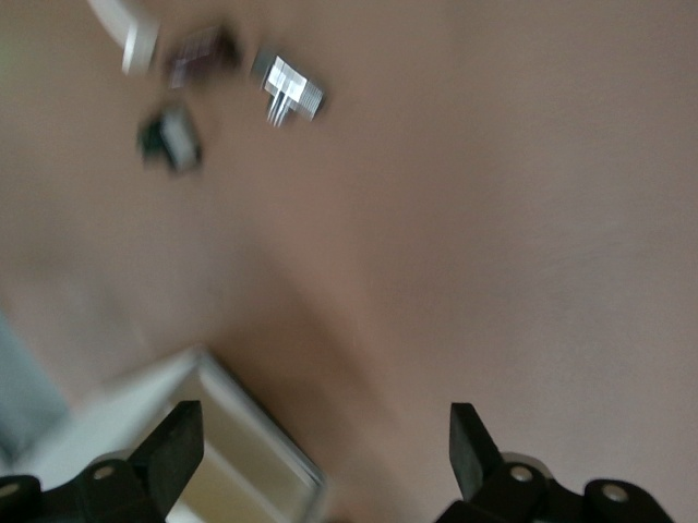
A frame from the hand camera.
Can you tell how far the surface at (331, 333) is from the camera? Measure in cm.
46.2

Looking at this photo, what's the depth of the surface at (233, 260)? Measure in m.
0.455

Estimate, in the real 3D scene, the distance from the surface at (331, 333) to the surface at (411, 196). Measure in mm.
189

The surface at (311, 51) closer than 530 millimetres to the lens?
Yes

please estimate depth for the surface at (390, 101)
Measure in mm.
312

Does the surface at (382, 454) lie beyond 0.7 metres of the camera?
No

